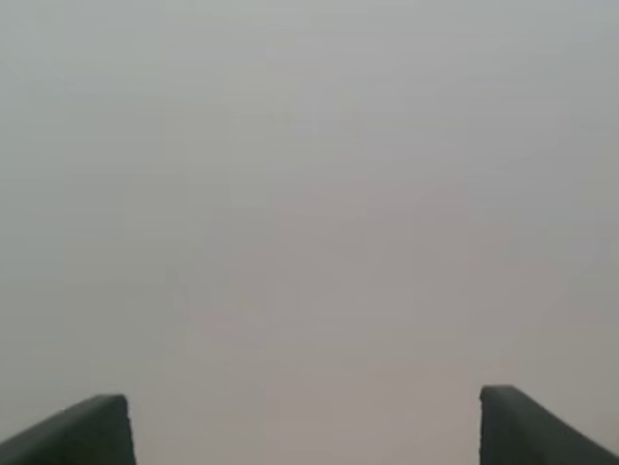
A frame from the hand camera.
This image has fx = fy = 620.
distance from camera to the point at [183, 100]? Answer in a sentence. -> The camera sees the point at [183, 100] at a depth of 15 inches.
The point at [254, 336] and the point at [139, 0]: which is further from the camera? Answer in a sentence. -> Of the two, the point at [254, 336] and the point at [139, 0], the farther is the point at [254, 336].
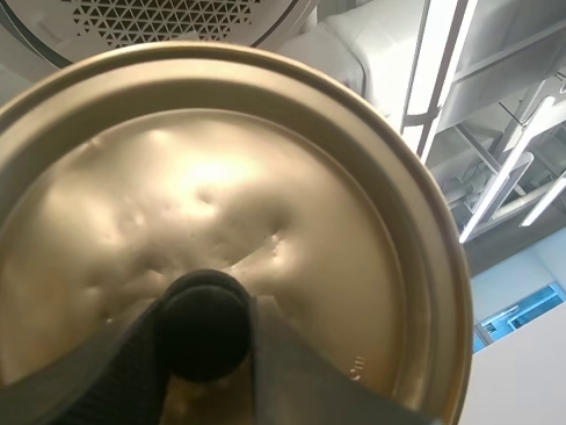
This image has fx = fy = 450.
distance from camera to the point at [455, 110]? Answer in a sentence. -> The camera sees the point at [455, 110] at a depth of 133 inches.
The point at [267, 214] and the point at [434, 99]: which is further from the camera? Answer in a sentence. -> Of the two, the point at [267, 214] and the point at [434, 99], the farther is the point at [434, 99].
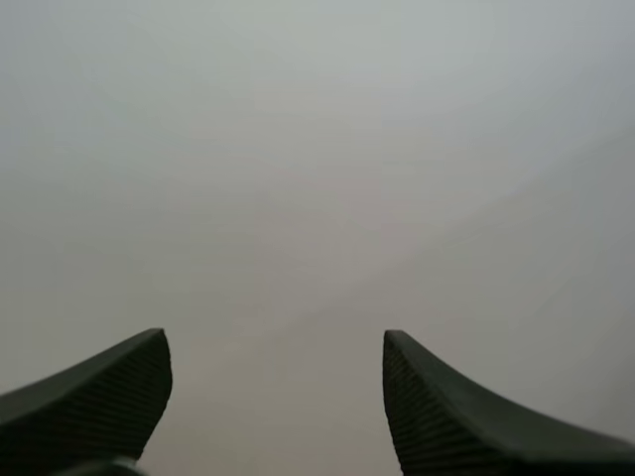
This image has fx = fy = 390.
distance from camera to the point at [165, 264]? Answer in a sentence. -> The camera sees the point at [165, 264] at a depth of 15 inches.
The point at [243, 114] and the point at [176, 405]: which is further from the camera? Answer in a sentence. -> Of the two, the point at [243, 114] and the point at [176, 405], the farther is the point at [176, 405].
